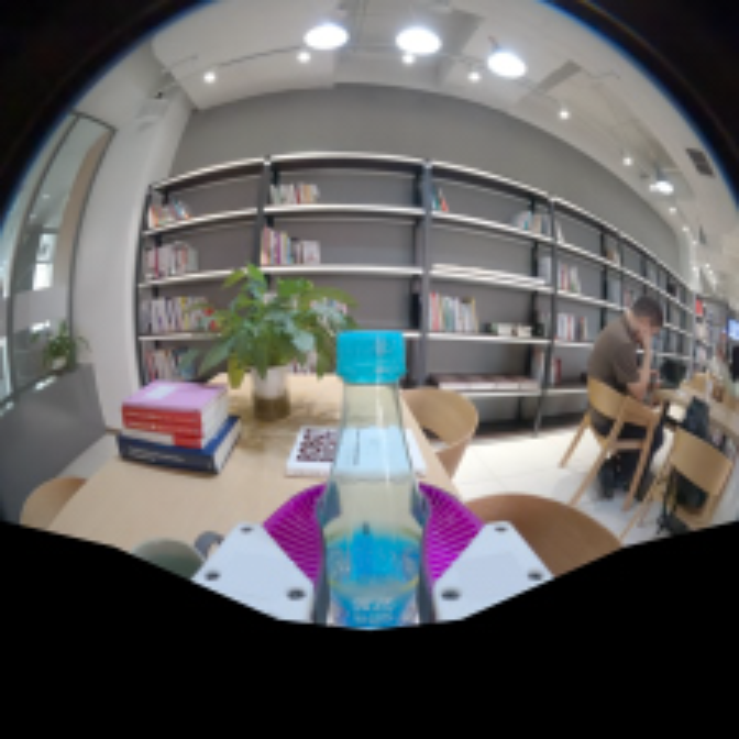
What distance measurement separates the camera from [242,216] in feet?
5.329

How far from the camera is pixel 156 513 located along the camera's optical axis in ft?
0.973

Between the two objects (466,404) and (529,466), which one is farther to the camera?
(529,466)

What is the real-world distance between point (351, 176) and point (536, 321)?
1.903m

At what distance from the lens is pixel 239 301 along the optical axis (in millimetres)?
652

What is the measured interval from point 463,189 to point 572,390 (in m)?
1.935

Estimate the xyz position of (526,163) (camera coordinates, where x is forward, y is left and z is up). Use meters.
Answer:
(1.821, -1.432, 1.891)

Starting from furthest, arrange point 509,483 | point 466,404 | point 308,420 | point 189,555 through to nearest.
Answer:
point 509,483
point 466,404
point 308,420
point 189,555

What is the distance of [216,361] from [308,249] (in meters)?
1.484

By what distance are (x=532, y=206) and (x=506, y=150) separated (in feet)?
1.973

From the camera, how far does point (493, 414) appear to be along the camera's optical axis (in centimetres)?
239.0

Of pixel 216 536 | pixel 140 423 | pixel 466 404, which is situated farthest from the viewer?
pixel 466 404

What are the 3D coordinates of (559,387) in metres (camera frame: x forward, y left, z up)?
(2.114, -1.638, -0.165)

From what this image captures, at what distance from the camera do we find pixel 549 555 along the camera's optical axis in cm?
34.9

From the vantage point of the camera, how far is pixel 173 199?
1.665 meters

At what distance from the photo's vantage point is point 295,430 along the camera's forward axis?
0.629 m

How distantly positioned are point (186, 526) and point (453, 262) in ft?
7.151

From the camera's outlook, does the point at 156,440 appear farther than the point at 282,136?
No

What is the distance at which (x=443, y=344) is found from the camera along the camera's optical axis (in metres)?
2.201

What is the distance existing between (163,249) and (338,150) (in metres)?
1.547

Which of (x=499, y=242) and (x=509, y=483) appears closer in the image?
(x=509, y=483)

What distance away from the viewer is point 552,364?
2.135 m

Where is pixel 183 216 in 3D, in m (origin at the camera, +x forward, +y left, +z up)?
(1.567, 1.399, 1.137)
